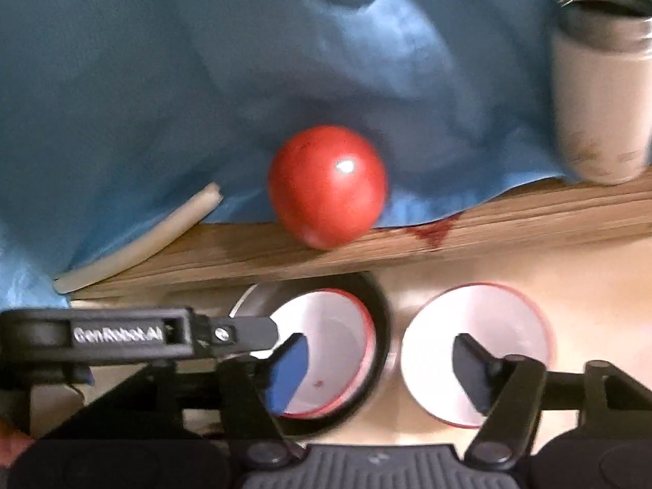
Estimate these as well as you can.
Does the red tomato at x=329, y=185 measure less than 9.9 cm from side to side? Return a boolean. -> True
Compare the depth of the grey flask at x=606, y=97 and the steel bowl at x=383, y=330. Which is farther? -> steel bowl
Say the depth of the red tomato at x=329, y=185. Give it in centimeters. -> 19.2
